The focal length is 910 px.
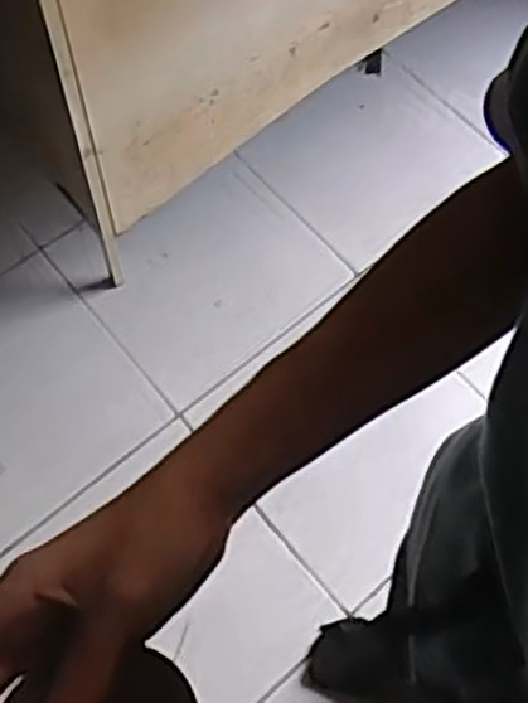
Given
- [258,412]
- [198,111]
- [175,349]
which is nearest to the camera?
[258,412]

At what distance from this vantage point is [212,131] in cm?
139.2

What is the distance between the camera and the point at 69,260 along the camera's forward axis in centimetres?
155.3

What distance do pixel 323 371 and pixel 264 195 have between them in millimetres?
1248

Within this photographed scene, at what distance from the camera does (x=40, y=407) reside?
1.457m

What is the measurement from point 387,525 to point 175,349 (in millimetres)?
440

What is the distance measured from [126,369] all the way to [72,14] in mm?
636

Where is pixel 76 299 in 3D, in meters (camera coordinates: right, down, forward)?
(-0.317, -0.092, 1.538)

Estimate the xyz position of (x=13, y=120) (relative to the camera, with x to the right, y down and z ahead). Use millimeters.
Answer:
(-427, -395, 1511)

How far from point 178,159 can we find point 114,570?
42.15 inches

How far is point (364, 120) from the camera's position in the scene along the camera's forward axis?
1.708 meters

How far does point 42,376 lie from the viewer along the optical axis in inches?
58.03

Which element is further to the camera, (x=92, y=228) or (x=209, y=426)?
(x=92, y=228)

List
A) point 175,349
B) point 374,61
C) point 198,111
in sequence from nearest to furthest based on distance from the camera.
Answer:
point 198,111 < point 175,349 < point 374,61

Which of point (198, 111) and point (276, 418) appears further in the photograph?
point (198, 111)

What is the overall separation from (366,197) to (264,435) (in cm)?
132.4

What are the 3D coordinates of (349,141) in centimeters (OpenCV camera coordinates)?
(16.5, -40.6, 170.9)

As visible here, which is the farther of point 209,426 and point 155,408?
point 155,408

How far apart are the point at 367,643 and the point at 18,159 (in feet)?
3.097

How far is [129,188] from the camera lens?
1.362 meters

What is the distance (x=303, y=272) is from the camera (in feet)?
5.287

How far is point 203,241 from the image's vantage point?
1596 mm

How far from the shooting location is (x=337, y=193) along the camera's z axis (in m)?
1.673
